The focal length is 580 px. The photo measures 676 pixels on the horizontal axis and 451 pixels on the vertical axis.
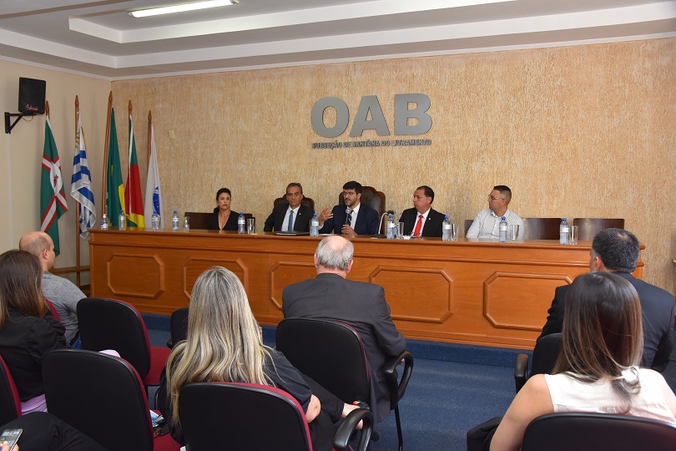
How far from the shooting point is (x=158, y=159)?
27.7ft

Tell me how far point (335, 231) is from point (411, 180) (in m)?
1.31

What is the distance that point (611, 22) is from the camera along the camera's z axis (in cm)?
570

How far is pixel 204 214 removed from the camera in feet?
23.4

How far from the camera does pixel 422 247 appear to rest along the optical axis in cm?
482

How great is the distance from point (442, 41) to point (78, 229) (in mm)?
5299

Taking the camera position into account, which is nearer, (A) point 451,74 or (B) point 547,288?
(B) point 547,288

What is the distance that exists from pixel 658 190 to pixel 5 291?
6.11 m

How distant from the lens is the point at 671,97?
6059 mm

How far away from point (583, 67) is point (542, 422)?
5.81 m

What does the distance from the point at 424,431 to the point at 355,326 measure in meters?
1.12

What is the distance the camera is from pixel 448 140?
6.89 meters

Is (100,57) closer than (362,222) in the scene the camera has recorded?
No

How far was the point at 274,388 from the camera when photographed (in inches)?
63.5

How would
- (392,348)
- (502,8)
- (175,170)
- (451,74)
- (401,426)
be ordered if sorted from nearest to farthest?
(392,348) → (401,426) → (502,8) → (451,74) → (175,170)

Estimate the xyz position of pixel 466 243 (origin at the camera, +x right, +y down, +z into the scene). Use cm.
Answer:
(103, 14, 464)

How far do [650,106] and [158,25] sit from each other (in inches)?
223

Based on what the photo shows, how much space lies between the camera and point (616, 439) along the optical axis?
1372 millimetres

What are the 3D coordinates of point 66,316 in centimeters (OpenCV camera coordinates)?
(-151, 50, 321)

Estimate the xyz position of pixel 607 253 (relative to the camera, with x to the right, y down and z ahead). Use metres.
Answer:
(1.18, 0.12, 2.54)

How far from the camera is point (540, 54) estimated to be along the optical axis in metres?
6.47

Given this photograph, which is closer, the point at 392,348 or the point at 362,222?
the point at 392,348

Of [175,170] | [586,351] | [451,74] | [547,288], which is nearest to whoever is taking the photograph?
[586,351]
